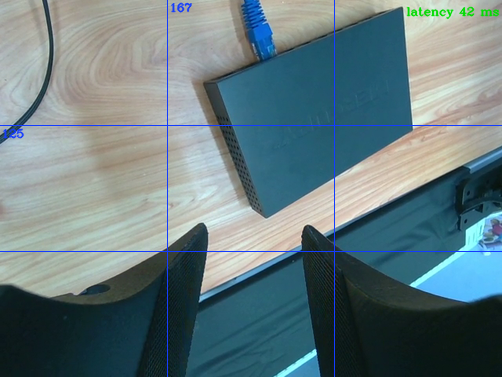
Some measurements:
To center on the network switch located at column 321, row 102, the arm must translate right.
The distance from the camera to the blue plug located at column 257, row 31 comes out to 19 centimetres.
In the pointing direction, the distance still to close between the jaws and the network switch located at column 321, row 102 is 11 centimetres.
